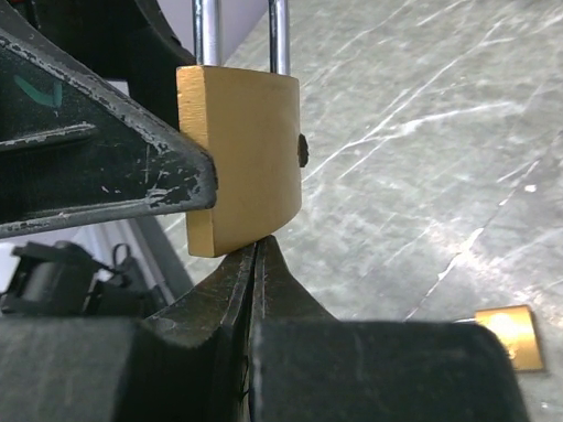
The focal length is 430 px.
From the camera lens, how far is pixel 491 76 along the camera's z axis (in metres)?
0.36

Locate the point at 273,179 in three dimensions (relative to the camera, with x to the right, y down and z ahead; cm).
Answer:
(-0.3, -1.0, 13.7)

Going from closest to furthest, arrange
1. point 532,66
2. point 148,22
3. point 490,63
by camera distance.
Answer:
1. point 148,22
2. point 532,66
3. point 490,63

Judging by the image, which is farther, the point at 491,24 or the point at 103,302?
the point at 103,302

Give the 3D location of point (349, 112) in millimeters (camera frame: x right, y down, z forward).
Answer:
(71, -102, 447)

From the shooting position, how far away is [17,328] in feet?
0.11

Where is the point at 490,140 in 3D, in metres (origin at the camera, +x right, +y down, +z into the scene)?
(0.161, -0.055, 0.333)

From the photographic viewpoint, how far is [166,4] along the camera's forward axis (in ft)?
2.07

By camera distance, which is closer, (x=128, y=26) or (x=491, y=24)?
(x=128, y=26)

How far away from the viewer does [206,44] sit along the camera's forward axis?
108 millimetres

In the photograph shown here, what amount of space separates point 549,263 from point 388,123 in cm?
18.9

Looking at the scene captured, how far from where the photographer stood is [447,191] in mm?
337

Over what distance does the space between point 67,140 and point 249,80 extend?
0.05 meters

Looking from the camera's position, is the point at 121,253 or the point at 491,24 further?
the point at 121,253

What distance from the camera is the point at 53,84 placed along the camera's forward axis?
0.361ft

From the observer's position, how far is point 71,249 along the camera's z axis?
43.7 centimetres

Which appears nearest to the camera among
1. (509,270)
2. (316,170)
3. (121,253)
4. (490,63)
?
(509,270)

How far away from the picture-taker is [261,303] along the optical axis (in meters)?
0.09

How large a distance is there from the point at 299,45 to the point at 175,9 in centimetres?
21.5

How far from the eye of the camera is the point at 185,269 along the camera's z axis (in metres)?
0.51

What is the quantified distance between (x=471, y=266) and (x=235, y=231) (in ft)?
0.76

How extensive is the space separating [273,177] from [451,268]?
0.712 feet

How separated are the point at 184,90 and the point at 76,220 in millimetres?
44
